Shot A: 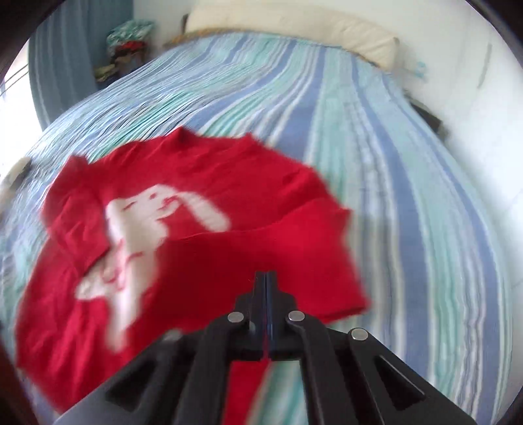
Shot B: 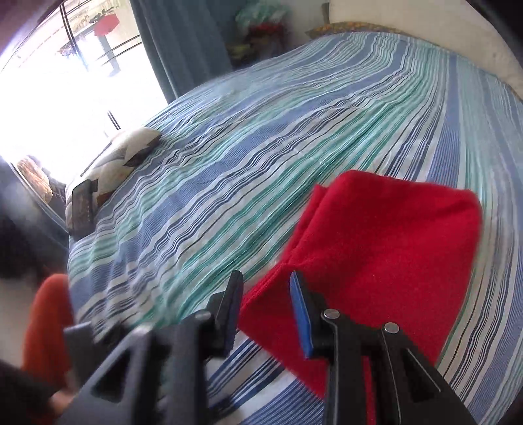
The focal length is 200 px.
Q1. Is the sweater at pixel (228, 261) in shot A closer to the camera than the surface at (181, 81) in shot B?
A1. Yep.

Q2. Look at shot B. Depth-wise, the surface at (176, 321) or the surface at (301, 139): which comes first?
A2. The surface at (176, 321).

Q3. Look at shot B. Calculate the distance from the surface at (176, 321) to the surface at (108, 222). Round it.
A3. Approximately 27 cm.

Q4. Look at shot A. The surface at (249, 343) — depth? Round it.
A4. Approximately 6 cm.

